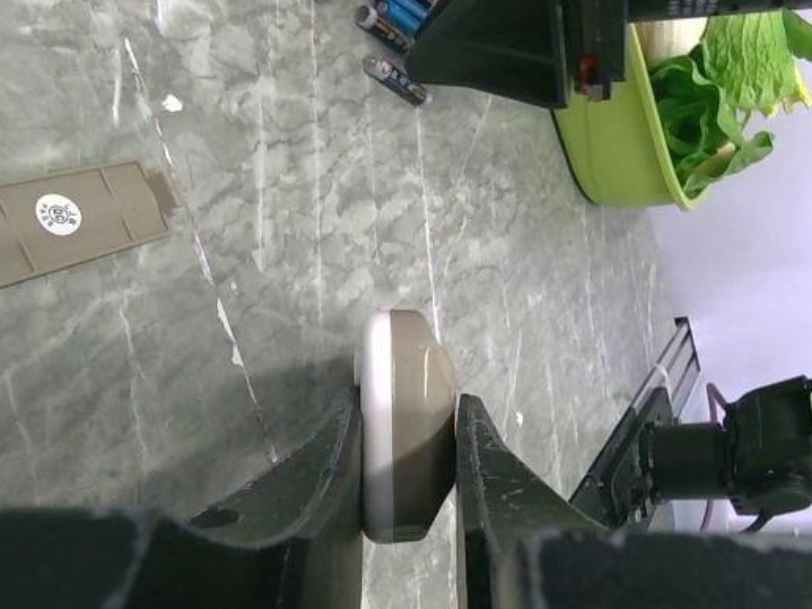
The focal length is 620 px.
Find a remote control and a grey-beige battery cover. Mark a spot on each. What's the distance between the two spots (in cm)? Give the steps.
Remote control: at (403, 425), depth: about 12.2 cm
Grey-beige battery cover: at (52, 219), depth: about 16.0 cm
Gap across the image: about 10.7 cm
Depth gap = 16.0 - 12.2 = 3.8 cm
Distance = sqrt(gap across the image^2 + depth gap^2) = sqrt(10.7^2 + 3.8^2) = 11.4 cm
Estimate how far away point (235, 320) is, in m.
0.21
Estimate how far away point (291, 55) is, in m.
0.25
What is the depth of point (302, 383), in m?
0.23
